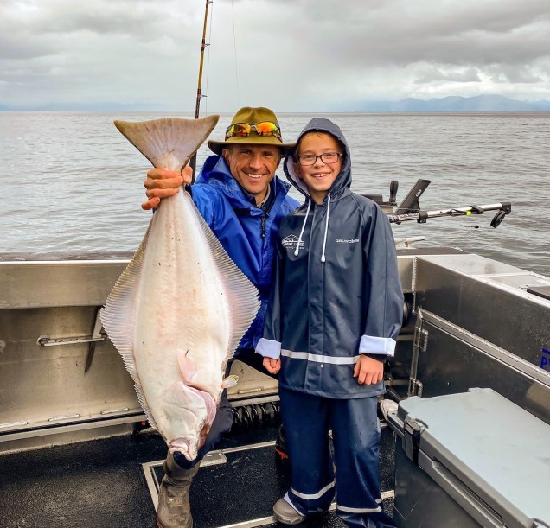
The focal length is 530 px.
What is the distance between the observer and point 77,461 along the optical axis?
10.2ft

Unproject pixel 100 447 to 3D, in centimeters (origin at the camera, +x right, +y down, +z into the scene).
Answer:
(-108, 113, 325)

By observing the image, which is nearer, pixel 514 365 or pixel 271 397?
pixel 514 365

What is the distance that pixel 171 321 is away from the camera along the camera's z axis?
1934 millimetres

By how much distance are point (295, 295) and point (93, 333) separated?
1420 millimetres

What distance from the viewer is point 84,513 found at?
2691mm

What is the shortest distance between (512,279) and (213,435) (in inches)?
69.6

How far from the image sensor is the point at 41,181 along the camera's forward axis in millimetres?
21515

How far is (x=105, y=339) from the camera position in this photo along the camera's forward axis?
321 cm

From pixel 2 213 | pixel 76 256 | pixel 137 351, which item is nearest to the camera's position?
pixel 137 351

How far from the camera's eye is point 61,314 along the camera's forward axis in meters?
3.11

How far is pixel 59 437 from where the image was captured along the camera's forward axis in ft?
10.6

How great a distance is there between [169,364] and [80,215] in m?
14.7

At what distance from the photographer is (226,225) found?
8.25 ft

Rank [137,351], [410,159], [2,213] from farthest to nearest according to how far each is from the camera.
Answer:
[410,159]
[2,213]
[137,351]

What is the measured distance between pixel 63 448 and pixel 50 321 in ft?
2.61

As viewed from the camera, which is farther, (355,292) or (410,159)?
(410,159)

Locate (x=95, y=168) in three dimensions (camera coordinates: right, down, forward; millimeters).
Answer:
(-8850, -4735, 25921)

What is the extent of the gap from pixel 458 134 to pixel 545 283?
198ft

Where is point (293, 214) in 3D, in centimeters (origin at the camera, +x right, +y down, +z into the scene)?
(9, -24, 253)

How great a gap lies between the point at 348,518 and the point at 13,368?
6.81 ft

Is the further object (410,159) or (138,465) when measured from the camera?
(410,159)

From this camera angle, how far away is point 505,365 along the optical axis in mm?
2580
